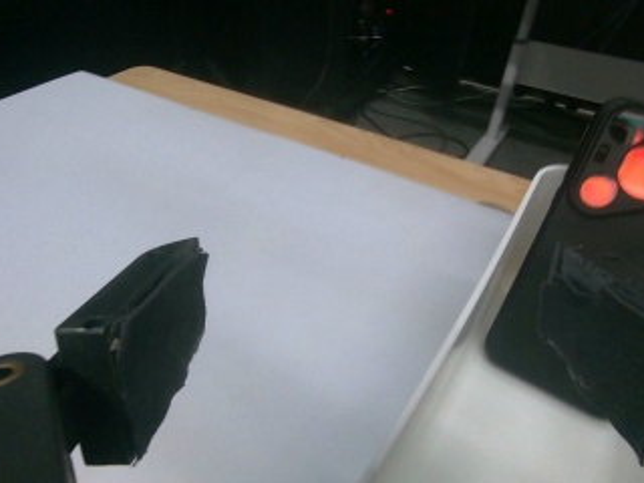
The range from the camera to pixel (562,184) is 23.9 cm.
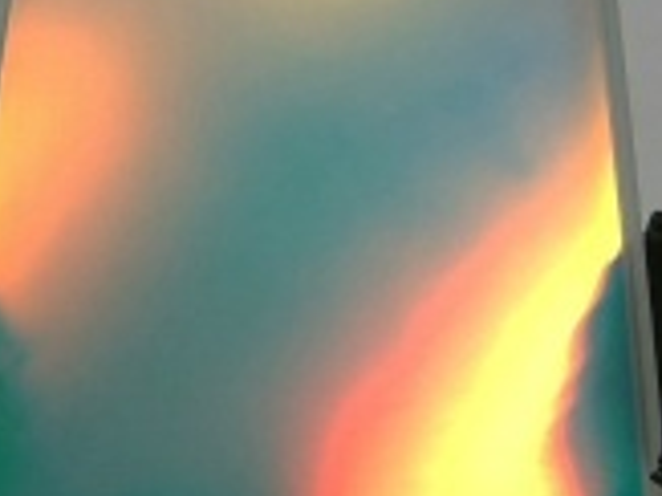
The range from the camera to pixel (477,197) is 9.4 cm.
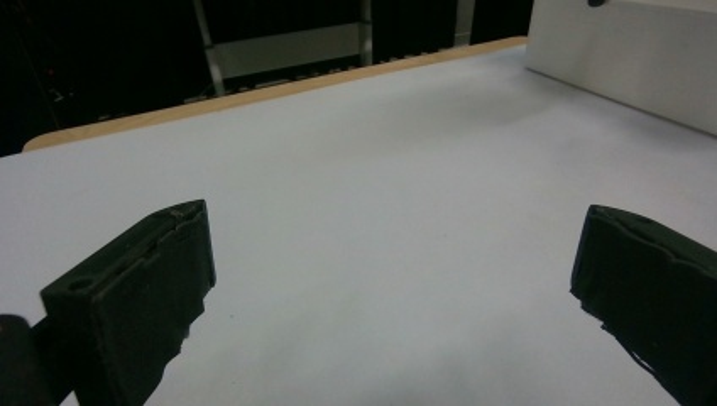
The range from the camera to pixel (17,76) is 105.7 cm.
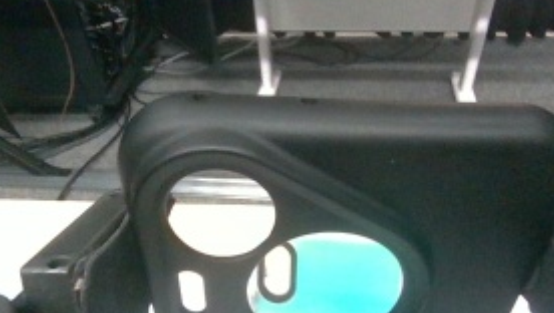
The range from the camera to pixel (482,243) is 7.6 cm.
